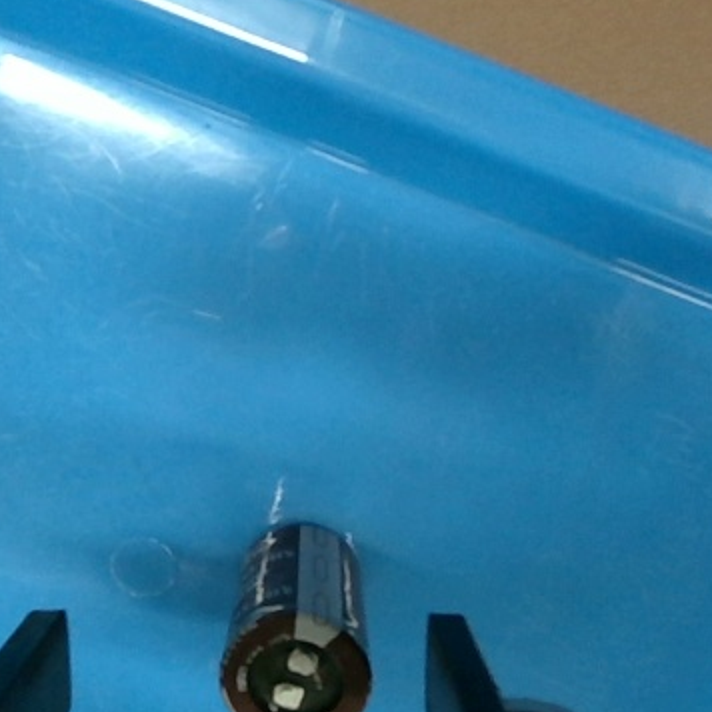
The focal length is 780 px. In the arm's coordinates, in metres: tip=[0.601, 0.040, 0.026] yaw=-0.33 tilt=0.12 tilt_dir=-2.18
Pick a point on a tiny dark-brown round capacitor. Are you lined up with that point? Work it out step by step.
Tiny dark-brown round capacitor: at (299, 631)
Going straight down, the gripper lands at: (245, 671)
Gap right in the image ≈ 0.013 m
Gap up in the image ≈ 0.016 m
Image right, in the arm's axes = (cos(yaw), sin(yaw)) = (cos(-0.33), sin(-0.33)) = (0.946, -0.324)
Image up, in the arm's axes = (-sin(yaw), cos(yaw)) = (0.324, 0.946)
Move = gap right × image right + gap up × image up = 0.013 × (0.946, -0.324) + 0.016 × (0.324, 0.946) = (0.017, 0.011) m
Goal = tip + move = (0.601, 0.040) + (0.017, 0.011) = (0.618, 0.051) m
Distance to move = √(0.017² + 0.011²) = 0.02025 m
Lined up (within 0.02 m)? 0.02025 ≥ 0.02, so no
